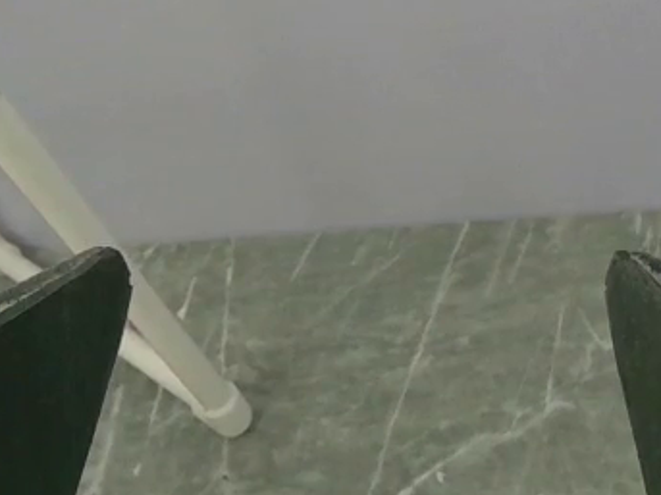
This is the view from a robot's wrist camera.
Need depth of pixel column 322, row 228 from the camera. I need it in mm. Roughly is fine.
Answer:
860
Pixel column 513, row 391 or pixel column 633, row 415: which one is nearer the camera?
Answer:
pixel column 633, row 415
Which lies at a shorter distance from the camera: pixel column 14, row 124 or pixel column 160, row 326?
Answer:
pixel column 14, row 124
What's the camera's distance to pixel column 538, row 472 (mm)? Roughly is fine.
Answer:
644
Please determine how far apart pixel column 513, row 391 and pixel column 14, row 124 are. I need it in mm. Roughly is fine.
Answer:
434
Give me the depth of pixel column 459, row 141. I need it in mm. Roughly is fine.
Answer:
740
